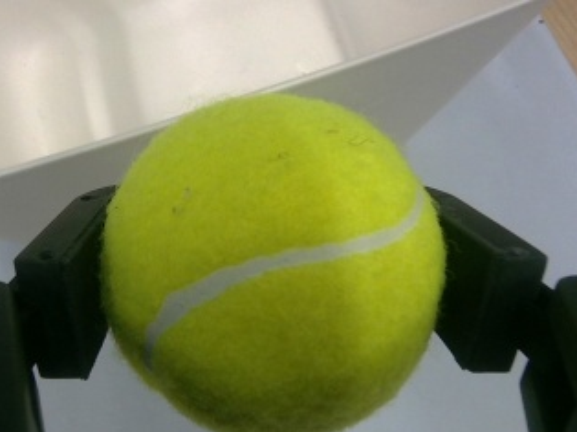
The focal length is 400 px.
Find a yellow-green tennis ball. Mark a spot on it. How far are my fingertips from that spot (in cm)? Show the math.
Where the fingertips would meet: at (263, 250), depth ≈ 11.2 cm
Yellow-green tennis ball: at (273, 255), depth ≈ 6.4 cm
Ahead = object depth - fingertip depth = 6.4 - 11.2 = -4.8 cm
Right of the fingertips ≈ -0.2 cm
Down from the fingertips ≈ -0.3 cm
Distance = sqrt(ahead^2 + right^2 + down^2) = sqrt((-4.8)^2 + (-0.2)^2 + (-0.3)^2) = 4.8 cm
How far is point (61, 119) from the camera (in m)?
0.27
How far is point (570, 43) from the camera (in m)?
0.27
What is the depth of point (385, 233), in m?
0.07
